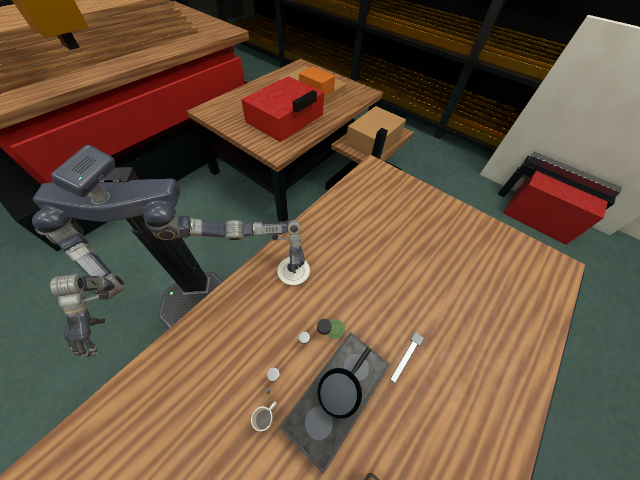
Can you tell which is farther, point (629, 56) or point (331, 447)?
point (629, 56)

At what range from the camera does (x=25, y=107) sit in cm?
189.7

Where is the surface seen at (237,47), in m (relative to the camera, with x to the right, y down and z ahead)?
(-1.608, -3.752, 5.293)

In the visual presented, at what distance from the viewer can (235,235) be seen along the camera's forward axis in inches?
52.38

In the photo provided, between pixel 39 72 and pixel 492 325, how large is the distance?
355.6cm

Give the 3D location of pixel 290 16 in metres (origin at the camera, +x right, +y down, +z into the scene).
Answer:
(-0.564, -4.276, 5.195)

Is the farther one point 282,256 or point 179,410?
point 282,256

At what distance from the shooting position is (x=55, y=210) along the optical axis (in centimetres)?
109.1

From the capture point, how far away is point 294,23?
523.4 centimetres

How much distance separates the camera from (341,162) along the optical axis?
3.440 m

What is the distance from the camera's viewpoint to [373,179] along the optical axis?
198.8 cm

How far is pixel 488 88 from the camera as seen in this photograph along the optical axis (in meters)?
3.926

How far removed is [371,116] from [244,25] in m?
4.343

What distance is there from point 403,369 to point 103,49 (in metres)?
3.294

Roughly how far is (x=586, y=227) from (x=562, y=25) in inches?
94.58

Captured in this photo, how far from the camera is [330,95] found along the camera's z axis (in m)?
2.846

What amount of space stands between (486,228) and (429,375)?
41.19 inches

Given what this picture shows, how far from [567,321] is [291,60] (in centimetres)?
504.4

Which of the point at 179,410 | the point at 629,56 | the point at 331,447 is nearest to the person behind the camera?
the point at 331,447

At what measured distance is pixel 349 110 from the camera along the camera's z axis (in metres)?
2.739

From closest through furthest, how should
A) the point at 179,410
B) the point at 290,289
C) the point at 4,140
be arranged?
the point at 179,410 → the point at 290,289 → the point at 4,140

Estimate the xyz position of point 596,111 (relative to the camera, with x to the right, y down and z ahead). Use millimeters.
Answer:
(2455, -1141, 2411)

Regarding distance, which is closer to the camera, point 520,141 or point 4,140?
point 4,140
